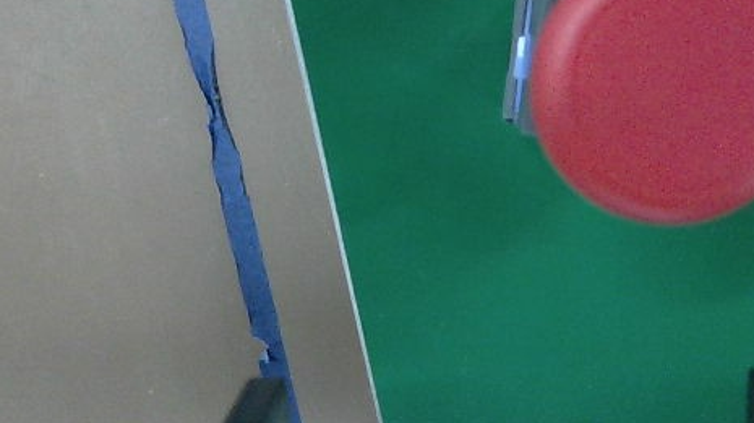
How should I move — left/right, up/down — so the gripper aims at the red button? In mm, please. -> right: 25 mm, then up: 69 mm
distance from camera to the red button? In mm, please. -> around 125 mm
